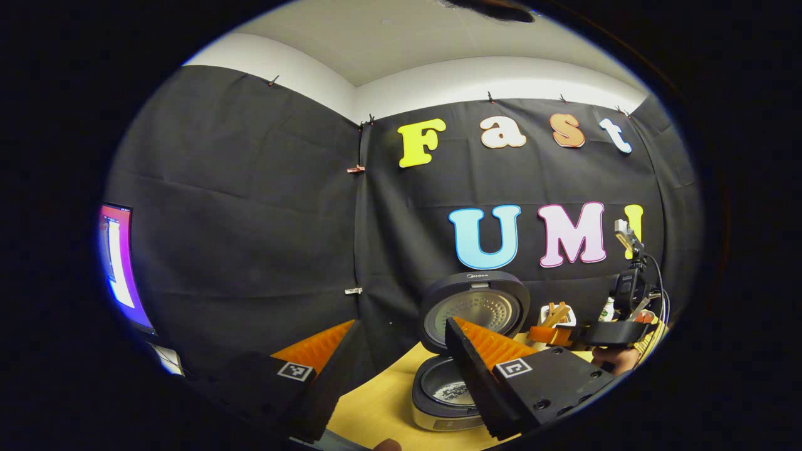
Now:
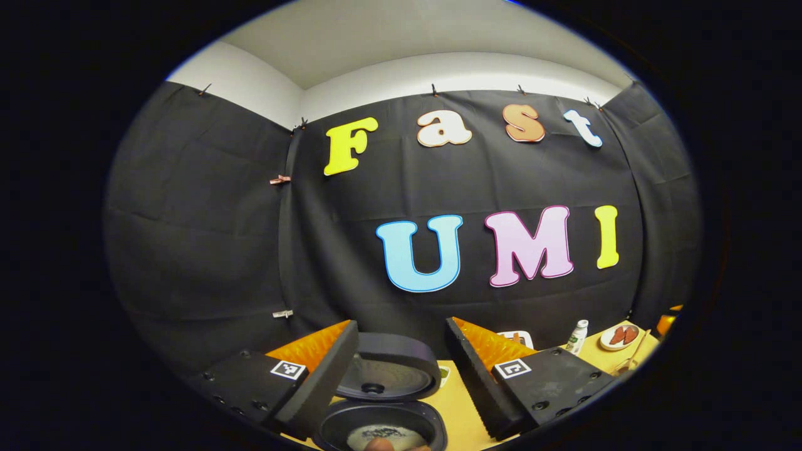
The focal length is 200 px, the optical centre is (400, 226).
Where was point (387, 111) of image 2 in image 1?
[452, 114]
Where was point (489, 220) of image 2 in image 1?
[541, 211]
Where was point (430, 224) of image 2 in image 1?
[494, 212]
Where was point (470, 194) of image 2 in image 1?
[526, 189]
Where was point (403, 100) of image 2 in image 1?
[465, 105]
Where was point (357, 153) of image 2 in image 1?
[429, 150]
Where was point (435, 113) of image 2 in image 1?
[494, 118]
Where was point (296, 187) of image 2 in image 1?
[371, 176]
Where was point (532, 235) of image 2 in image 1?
[575, 225]
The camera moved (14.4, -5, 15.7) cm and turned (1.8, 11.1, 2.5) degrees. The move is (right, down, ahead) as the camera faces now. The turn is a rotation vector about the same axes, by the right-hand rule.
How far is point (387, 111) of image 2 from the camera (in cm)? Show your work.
In image 1: (452, 114)
Lens distortion: too large to triangulate
Depth by eye ≈ 88.6 cm
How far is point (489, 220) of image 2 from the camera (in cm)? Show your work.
In image 1: (541, 211)
Lens distortion: too large to triangulate
Depth by eye ≈ 68.5 cm
